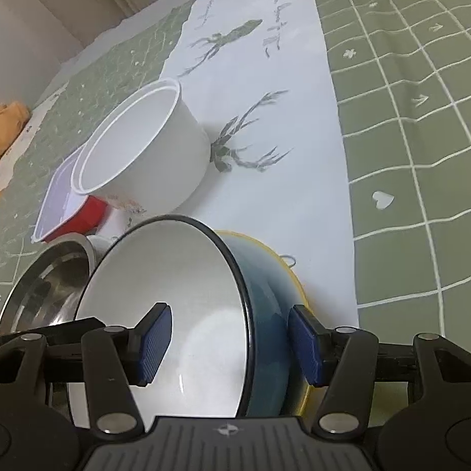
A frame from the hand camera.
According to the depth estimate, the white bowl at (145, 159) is 30 cm from the camera.
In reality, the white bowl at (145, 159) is 11 cm wide.
